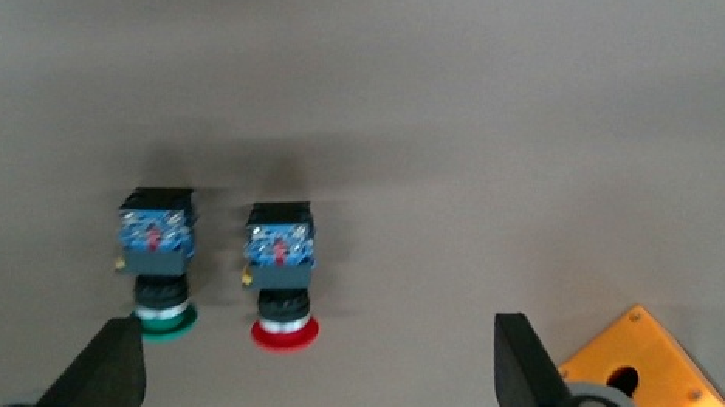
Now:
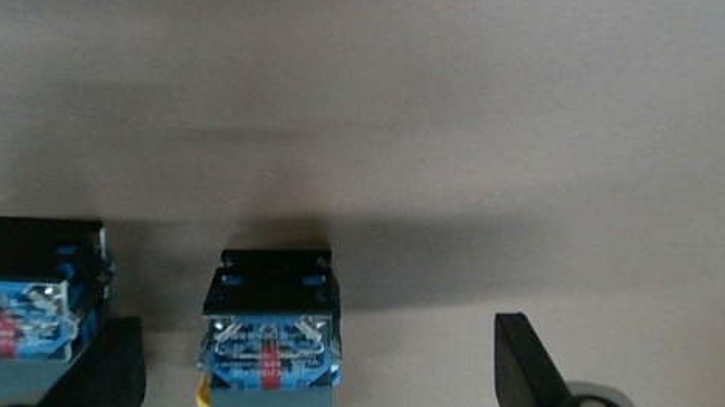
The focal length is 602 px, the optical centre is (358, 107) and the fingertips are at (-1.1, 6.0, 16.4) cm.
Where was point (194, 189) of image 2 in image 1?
[240, 169]
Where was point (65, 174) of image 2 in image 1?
[174, 164]
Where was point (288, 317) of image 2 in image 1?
[287, 225]
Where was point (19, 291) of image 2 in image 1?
[161, 215]
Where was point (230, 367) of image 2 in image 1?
[259, 254]
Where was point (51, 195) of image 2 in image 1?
[168, 175]
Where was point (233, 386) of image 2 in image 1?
[261, 264]
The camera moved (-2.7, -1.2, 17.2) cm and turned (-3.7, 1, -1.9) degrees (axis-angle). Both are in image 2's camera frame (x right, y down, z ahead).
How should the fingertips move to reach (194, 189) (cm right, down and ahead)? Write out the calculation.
In image 1: (240, 169)
Lens distortion: small
Corrected for the turn = (240, 169) rotated by (3.7, -1, 1.9) degrees = (228, 126)
Disparity in y = 126 - 189 = -63 px
Pixels from centre = 126 - 107 = 19 px
Depth = (focal length × move down - pixels from centre × move ahead) / disparity = (602 × (-1.2) - 19 × 17.2) / (-63) = (-722.4 - 326.8) / (-63) = -1049.2 / (-63) = 16.7 cm
Right of the camera = (x - centre x) × depth / focal length = (194 - 358) × 16.7 / 602 = -4.5 cm
Down from the camera = (y - centre y) × depth / focal length = (189 - 107) × 16.7 / 602 = 2.3 cm
Offset = (right, down, depth) - fingertips = (-4.5, 2.3, 16.7) - (-1.1, 6.0, 16.4) = (-3.4, -3.7, 0.3) cm
Between the fingers? no
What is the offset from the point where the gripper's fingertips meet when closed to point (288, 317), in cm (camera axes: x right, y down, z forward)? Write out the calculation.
In image 1: (287, 225)
Lens distortion: small
Corrected for the turn = (287, 225) rotated by (3.7, -1, 1.9) degrees = (274, 183)
Disparity in y = 183 - 317 = -134 px
Pixels from centre = 183 - 107 = 76 px
Depth = (focal length × move down - pixels from centre × move ahead) / disparity = (602 × (-1.2) - 76 × 17.2) / (-134) = (-722.4 - 1307.2) / (-134) = -2029.6 / (-134) = 15.1 cm
Right of the camera = (x - centre x) × depth / focal length = (288 - 358) × 15.1 / 602 = -1.8 cm
Down from the camera = (y - centre y) × depth / focal length = (317 - 107) × 15.1 / 602 = 5.3 cm
Offset = (right, down, depth) - fingertips = (-1.8, 5.3, 15.1) - (-1.1, 6.0, 16.4) = (-0.7, -0.7, -1.3) cm
Between the fingers? yes
